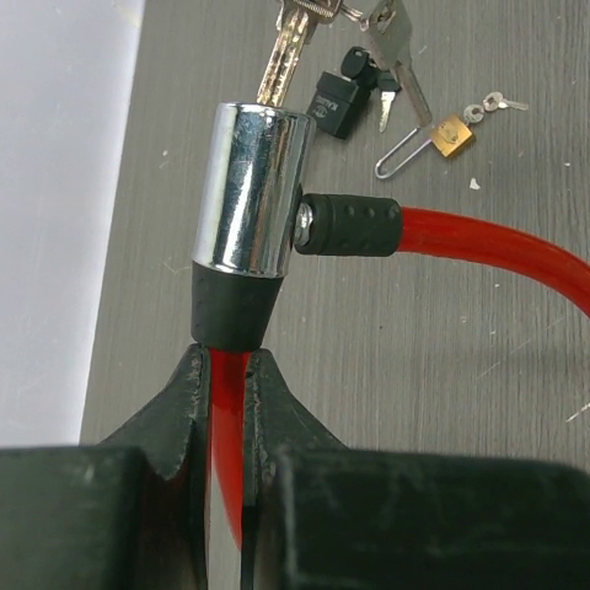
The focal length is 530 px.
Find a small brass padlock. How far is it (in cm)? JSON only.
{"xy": [450, 135], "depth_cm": 41.9}
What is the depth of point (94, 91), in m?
0.79
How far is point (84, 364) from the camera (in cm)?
75.8
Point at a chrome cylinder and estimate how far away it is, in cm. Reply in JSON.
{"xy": [262, 134], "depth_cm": 11.8}
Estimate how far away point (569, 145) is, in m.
0.37
